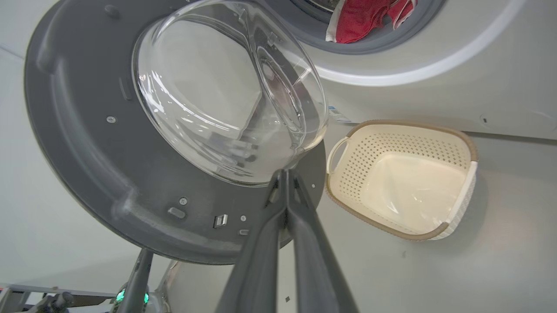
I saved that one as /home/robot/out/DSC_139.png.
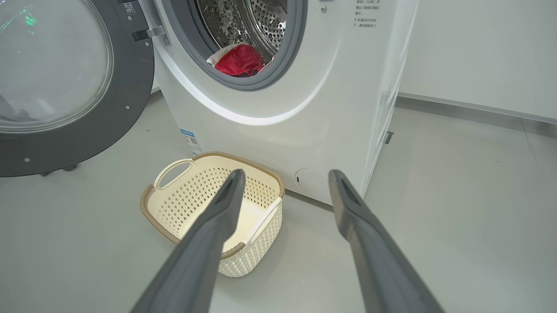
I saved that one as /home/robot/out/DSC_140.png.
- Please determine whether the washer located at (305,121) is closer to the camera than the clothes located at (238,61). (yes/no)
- Yes.
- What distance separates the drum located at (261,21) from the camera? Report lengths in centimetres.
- ~59.9 centimeters.
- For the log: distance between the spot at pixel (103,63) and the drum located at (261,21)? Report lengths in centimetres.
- ~40.7 centimeters.
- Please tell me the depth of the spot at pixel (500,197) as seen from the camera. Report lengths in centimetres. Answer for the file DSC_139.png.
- ~41.7 centimeters.
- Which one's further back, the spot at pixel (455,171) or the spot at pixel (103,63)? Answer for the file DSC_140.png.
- The spot at pixel (455,171).
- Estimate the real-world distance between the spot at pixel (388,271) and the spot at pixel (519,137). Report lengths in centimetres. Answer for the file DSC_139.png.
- ~38.4 centimeters.
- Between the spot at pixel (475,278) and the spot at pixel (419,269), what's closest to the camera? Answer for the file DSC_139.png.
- The spot at pixel (475,278).
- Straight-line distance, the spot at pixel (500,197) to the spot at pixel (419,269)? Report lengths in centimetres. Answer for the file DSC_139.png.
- ~22.0 centimeters.
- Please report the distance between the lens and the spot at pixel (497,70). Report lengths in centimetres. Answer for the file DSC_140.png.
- ~67.4 centimeters.
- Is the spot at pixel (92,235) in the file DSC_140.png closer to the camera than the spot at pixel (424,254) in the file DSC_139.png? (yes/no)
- No.
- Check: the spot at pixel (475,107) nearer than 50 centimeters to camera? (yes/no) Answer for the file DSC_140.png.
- No.
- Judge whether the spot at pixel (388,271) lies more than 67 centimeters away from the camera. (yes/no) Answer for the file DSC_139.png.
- No.
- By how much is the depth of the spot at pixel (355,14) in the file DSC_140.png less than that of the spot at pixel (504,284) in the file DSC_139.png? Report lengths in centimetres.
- 7.3 centimeters.
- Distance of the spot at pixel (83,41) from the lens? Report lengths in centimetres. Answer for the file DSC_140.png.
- ~37.8 centimeters.
